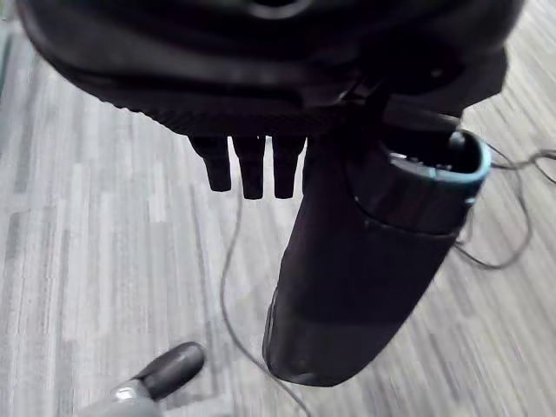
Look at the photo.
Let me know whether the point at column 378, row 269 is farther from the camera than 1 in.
Yes.
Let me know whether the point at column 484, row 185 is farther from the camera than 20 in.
Yes.
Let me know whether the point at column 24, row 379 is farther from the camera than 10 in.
Yes.
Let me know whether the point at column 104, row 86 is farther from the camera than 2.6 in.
No.
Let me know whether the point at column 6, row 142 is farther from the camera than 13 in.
Yes.
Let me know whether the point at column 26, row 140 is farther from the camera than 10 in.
Yes.
